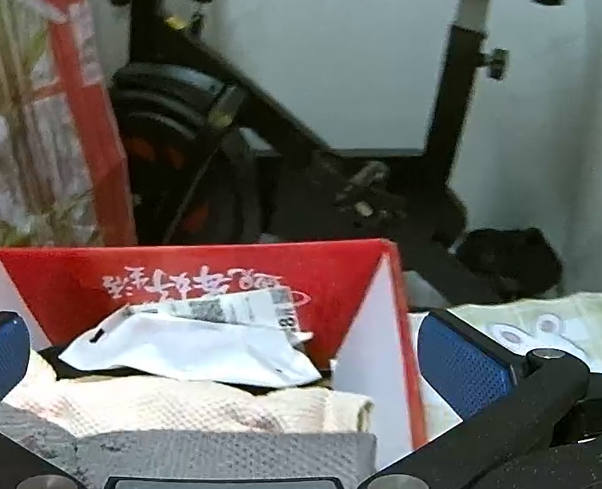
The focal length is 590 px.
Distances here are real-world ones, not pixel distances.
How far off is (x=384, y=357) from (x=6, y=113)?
0.72 meters

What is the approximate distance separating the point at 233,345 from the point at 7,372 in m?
0.27

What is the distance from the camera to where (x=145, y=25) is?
1.04 meters

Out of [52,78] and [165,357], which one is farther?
[52,78]

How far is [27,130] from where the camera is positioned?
849 millimetres

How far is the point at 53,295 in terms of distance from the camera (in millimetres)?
445

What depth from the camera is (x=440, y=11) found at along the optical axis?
1149mm

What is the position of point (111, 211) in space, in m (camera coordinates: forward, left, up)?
(1.076, 0.352, 0.059)

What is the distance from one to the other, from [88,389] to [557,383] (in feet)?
1.00

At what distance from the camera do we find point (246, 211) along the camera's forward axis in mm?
1202

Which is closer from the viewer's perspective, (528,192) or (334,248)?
(334,248)

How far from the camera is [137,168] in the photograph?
1188 millimetres

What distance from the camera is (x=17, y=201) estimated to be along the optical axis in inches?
33.65

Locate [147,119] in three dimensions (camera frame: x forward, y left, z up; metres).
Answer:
(1.128, 0.300, 0.244)

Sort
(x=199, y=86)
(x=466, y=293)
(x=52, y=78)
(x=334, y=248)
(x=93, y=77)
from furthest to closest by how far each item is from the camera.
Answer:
(x=466, y=293) > (x=199, y=86) > (x=93, y=77) > (x=52, y=78) > (x=334, y=248)

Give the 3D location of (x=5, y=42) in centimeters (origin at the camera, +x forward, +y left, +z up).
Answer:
(77.4, 43.7, 29.5)

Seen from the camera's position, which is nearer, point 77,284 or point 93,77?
point 77,284

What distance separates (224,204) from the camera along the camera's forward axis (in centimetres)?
120.0

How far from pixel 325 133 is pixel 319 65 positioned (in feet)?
0.52

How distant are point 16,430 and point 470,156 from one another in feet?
3.88

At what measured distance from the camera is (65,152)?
93.8 cm

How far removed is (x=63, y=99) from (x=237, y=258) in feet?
2.15

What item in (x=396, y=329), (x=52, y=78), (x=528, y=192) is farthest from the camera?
(x=528, y=192)
